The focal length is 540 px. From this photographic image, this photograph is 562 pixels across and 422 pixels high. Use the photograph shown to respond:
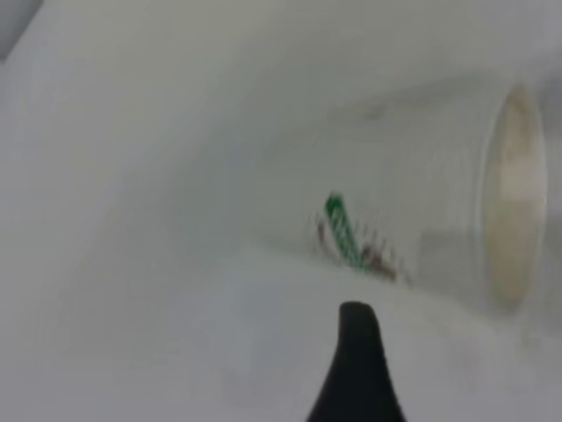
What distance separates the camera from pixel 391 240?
1.009 ft

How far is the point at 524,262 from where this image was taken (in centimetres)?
27.2

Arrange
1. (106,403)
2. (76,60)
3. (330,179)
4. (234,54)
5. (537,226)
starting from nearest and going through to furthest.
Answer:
(537,226) → (330,179) → (234,54) → (76,60) → (106,403)

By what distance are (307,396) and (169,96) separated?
8.85 inches

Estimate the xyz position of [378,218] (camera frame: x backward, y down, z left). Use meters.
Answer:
(-0.310, 0.001, -0.052)

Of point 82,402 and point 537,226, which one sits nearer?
point 537,226

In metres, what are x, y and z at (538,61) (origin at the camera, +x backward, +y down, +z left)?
(-0.259, -0.074, -0.120)

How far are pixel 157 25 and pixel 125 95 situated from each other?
0.190 feet

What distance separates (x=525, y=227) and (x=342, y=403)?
0.217m

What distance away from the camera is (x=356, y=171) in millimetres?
313

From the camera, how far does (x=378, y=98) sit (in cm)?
30.0

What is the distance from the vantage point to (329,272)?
0.331 metres

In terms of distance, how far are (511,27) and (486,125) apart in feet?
0.155

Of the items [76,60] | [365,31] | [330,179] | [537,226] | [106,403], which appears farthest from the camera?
[106,403]

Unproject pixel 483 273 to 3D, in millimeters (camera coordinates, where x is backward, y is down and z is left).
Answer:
(-283, 30, -103)

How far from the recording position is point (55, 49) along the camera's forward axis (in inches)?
16.98

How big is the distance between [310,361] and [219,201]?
0.123m

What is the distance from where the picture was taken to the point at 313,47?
31.8 cm

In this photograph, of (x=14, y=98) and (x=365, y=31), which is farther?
(x=14, y=98)

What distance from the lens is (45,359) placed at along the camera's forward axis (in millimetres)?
496

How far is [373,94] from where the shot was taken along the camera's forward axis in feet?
0.989

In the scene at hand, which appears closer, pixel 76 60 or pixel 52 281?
pixel 76 60

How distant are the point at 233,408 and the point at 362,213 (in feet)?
0.577
